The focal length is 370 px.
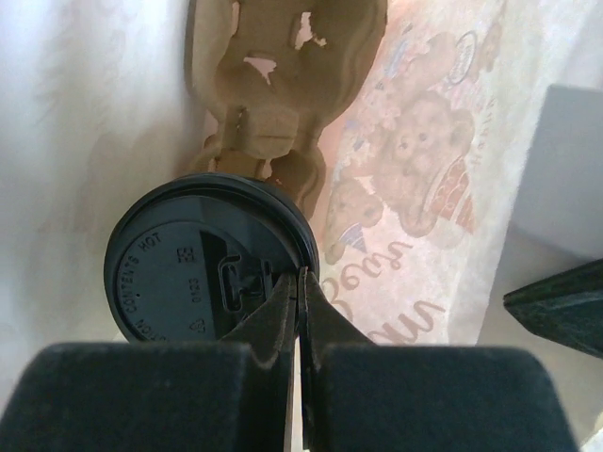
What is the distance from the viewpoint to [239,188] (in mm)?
142

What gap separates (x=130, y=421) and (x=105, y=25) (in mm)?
207

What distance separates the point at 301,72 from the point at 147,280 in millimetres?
122

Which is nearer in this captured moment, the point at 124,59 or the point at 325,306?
the point at 325,306

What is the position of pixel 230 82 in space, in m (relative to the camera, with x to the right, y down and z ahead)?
(-0.036, -0.075, 0.188)

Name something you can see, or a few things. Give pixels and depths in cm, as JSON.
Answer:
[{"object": "takeout coffee", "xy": [202, 274], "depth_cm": 14.8}]

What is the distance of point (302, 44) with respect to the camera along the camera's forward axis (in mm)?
181

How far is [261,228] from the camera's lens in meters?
0.14

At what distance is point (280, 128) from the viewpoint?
18.7cm

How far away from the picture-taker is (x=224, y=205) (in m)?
0.14

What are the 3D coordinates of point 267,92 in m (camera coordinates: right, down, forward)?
(-0.018, -0.070, 0.188)

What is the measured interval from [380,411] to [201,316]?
0.435 ft

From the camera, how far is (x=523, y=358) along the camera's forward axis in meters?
0.03

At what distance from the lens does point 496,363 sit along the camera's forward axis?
0.108 feet

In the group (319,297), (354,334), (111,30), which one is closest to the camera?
(354,334)

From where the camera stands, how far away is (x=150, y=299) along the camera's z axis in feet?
0.50

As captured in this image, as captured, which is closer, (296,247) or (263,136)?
(296,247)
